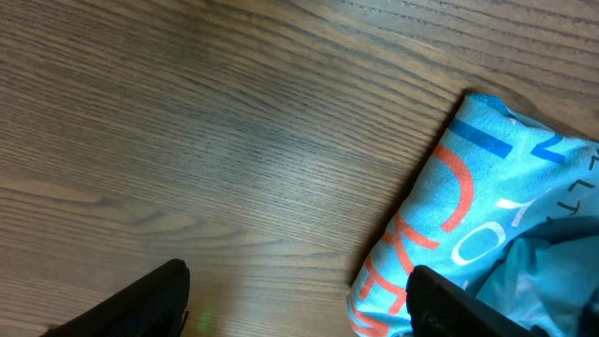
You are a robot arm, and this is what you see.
(1) so is the blue cloth at pixel (506, 187) left of the tool tip or what
(Y/N)
Solution: N
(2) Along the gripper's forward direction, how far do the fingertips have left to the blue cloth at pixel (506, 187)? (in centimeters) Number only.
Solution: 8.0
